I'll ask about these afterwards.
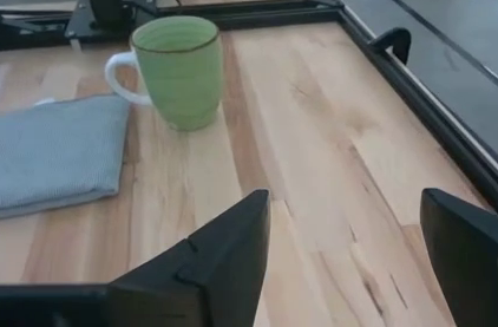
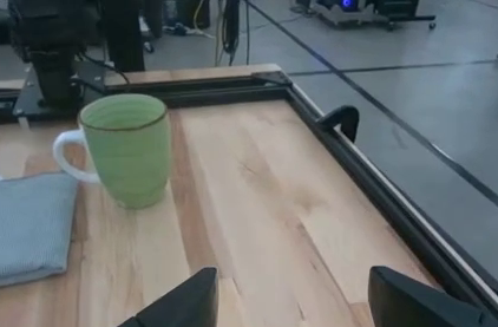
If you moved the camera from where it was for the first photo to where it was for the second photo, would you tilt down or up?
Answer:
up
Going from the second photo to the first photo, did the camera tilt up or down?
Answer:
down
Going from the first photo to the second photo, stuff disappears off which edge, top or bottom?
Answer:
bottom
